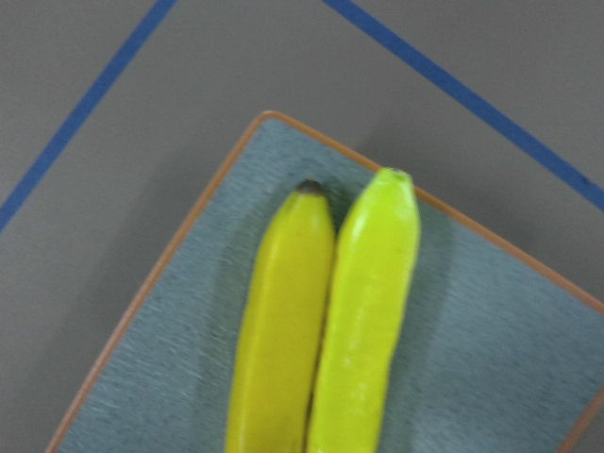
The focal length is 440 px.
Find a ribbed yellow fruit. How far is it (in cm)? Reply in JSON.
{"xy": [279, 337], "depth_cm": 20.1}
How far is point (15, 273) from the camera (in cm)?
26.2
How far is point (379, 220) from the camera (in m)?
0.202
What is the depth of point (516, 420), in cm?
22.4
